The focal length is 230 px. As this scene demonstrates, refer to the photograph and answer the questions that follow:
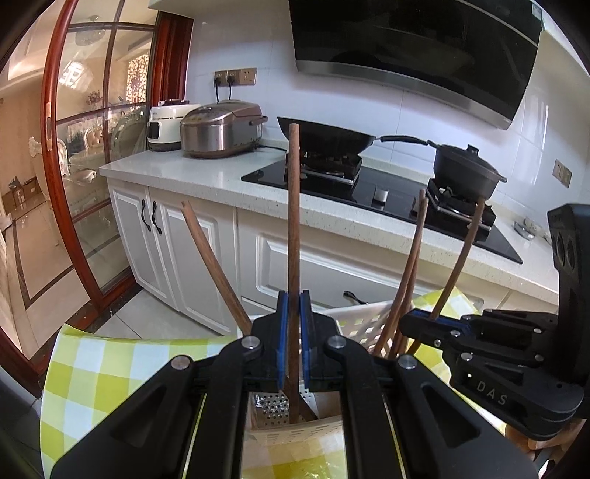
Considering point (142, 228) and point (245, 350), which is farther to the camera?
point (142, 228)

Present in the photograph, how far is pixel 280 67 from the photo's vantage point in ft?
2.657

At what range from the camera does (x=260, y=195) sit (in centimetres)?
48.4

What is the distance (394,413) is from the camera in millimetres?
56

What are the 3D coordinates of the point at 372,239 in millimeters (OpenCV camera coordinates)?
(153, -6, 426)

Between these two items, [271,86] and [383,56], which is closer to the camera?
[383,56]

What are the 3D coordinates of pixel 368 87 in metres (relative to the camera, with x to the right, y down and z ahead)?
(0.305, -0.638, 0.742)

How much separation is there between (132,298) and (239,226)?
3.484 feet

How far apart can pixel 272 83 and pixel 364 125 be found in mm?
468

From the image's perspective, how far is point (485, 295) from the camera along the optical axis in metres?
0.397

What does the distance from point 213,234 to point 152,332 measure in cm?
76.7

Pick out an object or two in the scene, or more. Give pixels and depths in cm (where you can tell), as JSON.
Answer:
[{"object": "upright brown wooden chopstick", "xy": [294, 221], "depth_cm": 12.2}, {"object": "red-framed glass door", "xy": [92, 147]}, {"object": "wok", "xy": [325, 138], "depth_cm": 55.9}, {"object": "rice cooker", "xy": [221, 129], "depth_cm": 69.4}, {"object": "white perforated utensil basket", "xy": [361, 324], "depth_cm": 18.0}, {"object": "white counter", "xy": [192, 173], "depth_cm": 59.7}]

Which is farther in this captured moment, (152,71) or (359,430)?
(152,71)

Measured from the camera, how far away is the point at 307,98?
85.2cm

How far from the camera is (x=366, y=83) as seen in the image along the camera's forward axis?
0.735 meters

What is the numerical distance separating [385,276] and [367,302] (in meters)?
0.089

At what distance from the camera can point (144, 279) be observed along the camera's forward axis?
3.307ft

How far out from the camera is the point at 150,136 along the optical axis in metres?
0.835
